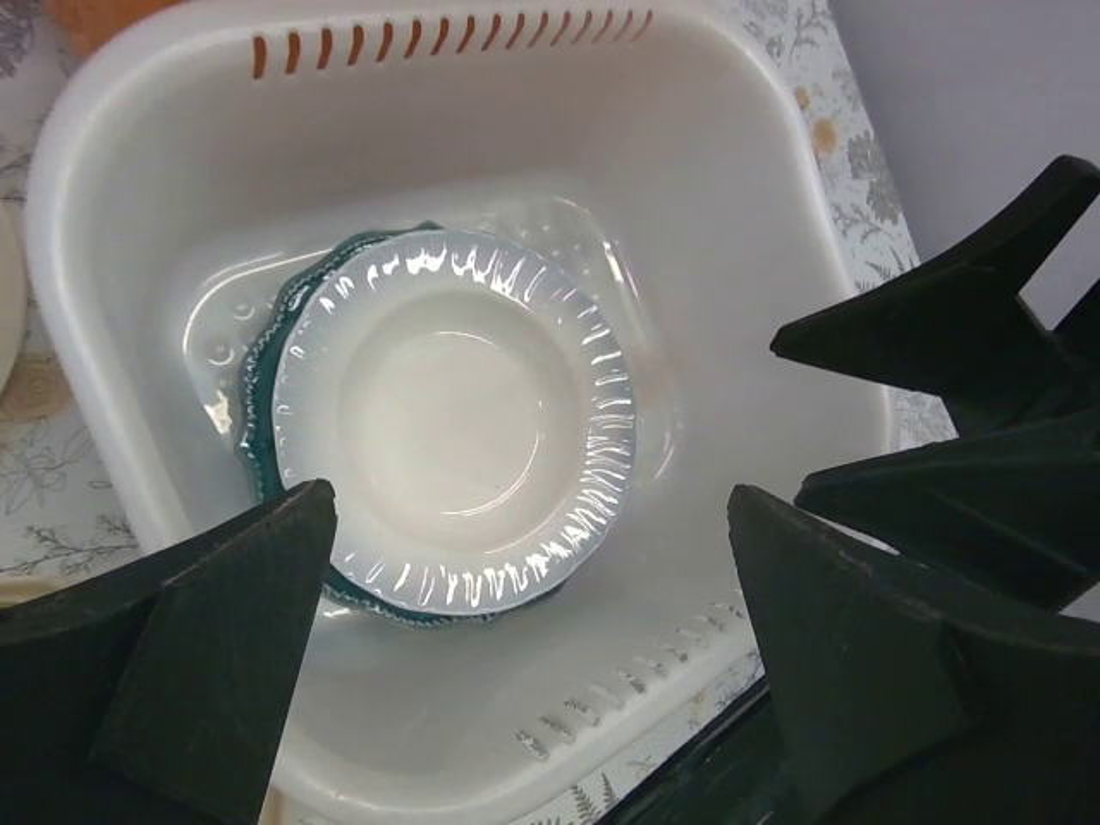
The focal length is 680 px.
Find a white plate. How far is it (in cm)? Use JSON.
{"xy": [452, 387], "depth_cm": 34.8}
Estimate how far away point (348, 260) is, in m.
0.30
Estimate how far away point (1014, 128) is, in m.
0.58
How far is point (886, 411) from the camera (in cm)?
35.2
